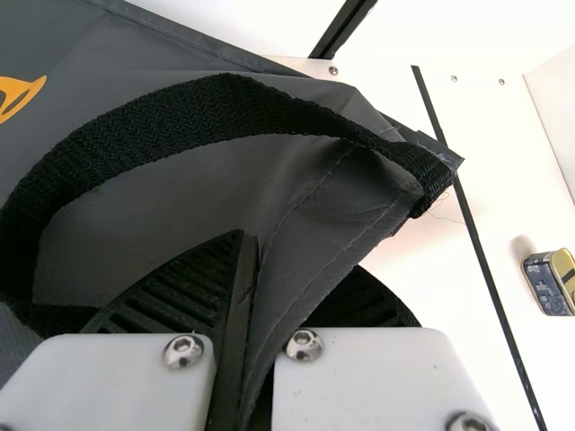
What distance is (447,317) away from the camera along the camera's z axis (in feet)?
1.507

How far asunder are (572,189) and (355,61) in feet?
1.637

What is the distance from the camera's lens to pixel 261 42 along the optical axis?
428 millimetres

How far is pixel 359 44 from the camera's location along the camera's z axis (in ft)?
1.591

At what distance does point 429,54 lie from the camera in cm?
55.4

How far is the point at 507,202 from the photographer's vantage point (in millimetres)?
576

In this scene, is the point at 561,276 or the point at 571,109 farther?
the point at 571,109

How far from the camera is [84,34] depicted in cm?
32.2

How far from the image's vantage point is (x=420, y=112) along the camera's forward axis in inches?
21.52

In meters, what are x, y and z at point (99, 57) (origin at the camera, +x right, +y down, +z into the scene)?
(-0.174, -0.142, 0.321)

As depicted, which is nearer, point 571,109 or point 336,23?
point 336,23

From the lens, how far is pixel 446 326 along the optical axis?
0.455m

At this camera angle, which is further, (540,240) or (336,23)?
(540,240)

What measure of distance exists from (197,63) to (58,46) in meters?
0.123

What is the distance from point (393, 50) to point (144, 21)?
0.352 meters

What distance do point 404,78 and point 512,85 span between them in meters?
0.290

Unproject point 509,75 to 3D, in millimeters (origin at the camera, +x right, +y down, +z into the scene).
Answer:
(440, -265, 686)
